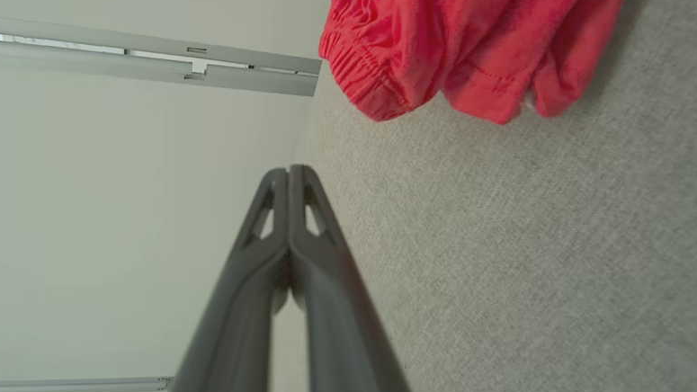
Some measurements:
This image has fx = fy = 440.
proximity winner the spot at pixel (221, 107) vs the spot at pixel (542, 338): The spot at pixel (542, 338)
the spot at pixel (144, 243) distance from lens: 0.949 m
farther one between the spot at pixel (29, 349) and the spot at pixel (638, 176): The spot at pixel (29, 349)
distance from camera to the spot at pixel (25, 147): 0.730 m
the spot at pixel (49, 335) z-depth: 1.075 m
